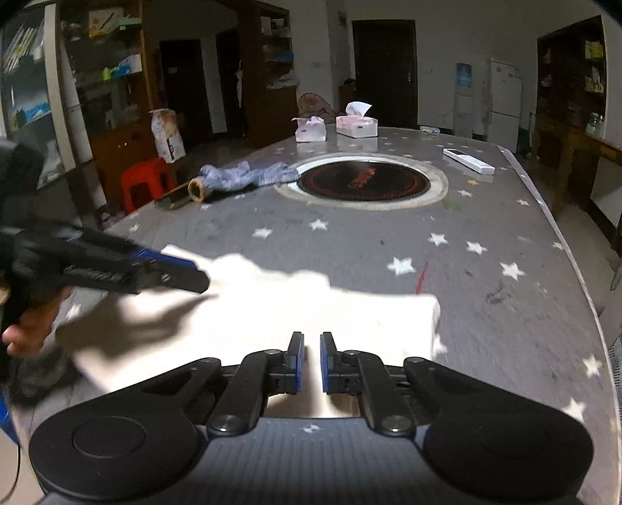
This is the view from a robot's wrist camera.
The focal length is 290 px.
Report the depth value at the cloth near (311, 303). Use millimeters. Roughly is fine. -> about 210 millimeters
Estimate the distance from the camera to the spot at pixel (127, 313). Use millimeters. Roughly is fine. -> about 224 millimeters
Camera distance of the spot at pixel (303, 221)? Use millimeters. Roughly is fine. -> about 365 millimeters
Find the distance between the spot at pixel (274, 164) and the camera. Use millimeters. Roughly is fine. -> about 568 millimeters
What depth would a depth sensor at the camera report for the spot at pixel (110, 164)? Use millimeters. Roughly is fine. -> about 1672 millimeters
